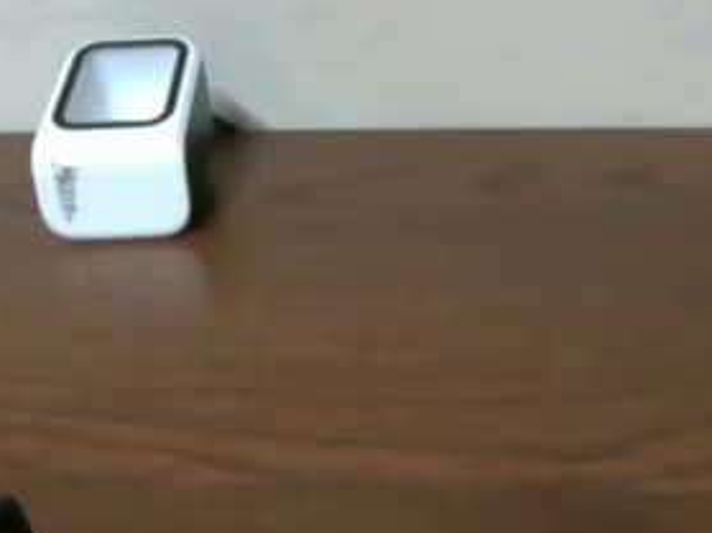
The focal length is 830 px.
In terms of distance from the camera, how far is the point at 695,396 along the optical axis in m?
0.348

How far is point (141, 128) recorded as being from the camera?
0.472 metres

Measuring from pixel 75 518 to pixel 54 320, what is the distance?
0.139m

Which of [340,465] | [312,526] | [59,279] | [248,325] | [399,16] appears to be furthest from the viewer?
[399,16]

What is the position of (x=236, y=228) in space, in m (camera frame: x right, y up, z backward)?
(-0.070, 0.023, -0.503)

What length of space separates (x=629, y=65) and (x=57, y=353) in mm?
408

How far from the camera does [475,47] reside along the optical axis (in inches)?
22.41

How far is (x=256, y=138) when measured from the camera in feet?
2.010

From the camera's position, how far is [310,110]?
61.2 centimetres

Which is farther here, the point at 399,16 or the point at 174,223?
the point at 399,16

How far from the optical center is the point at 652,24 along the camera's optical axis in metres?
0.545

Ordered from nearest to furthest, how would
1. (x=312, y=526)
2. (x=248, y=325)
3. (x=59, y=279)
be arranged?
(x=312, y=526), (x=248, y=325), (x=59, y=279)

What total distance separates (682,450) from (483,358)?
0.098 meters

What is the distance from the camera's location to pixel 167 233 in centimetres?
48.9

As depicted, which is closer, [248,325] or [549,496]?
[549,496]

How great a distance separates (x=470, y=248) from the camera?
1.525ft

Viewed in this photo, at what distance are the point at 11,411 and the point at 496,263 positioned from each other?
24.7 cm

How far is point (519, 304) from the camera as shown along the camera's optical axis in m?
0.418

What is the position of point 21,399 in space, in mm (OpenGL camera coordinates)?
(-148, -59, -385)

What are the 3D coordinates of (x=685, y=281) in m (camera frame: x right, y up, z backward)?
(0.174, -0.008, -0.422)

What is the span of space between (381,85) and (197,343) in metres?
0.264

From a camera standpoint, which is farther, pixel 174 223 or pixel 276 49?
pixel 276 49

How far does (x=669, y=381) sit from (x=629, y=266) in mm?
94
